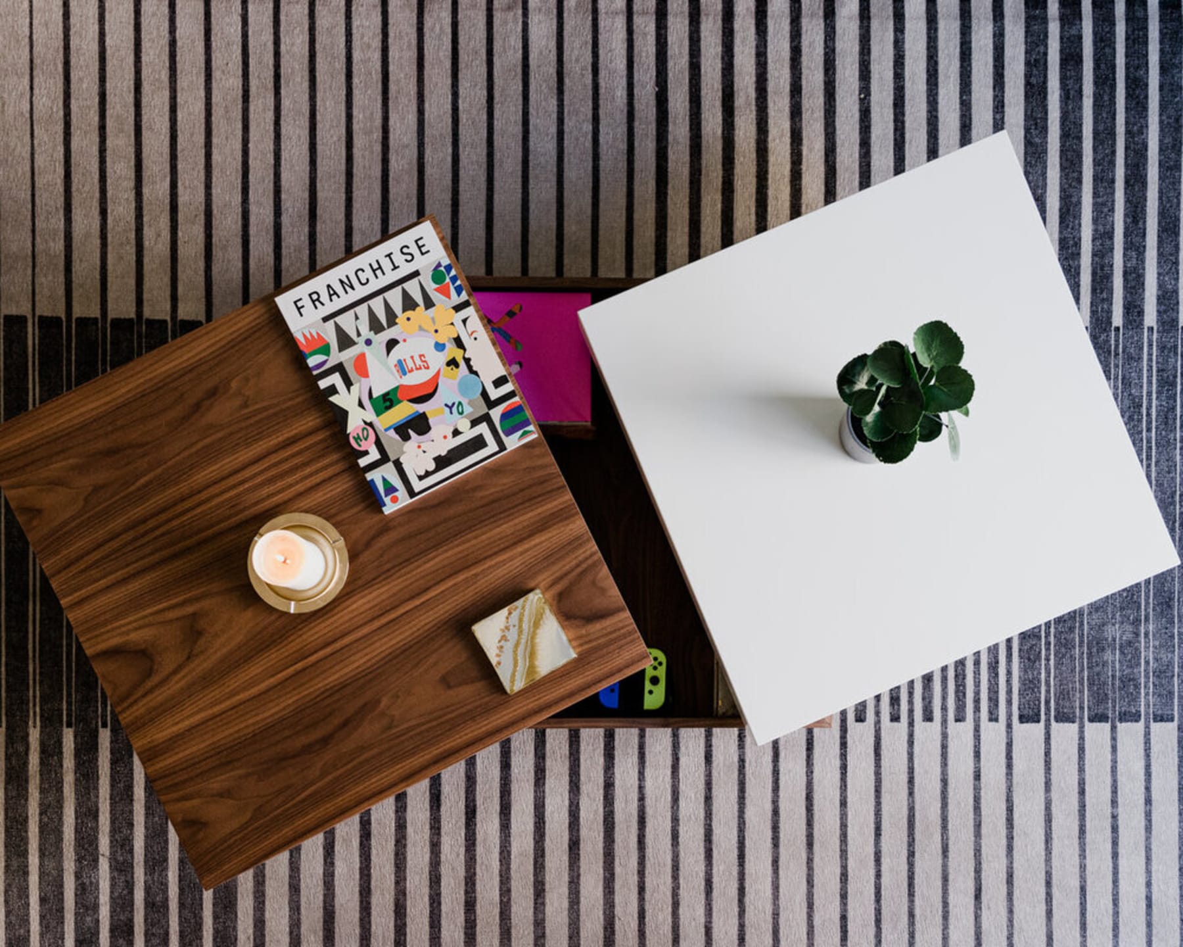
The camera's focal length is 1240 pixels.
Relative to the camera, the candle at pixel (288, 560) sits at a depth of 1.34 meters.
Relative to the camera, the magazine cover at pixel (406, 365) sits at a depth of 1.42 meters.
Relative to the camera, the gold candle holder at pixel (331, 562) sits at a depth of 1.39 meters.
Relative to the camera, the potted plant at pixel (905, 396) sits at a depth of 1.35 meters.
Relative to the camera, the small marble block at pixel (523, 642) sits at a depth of 1.40 meters.
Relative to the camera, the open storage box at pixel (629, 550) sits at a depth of 1.77 meters.
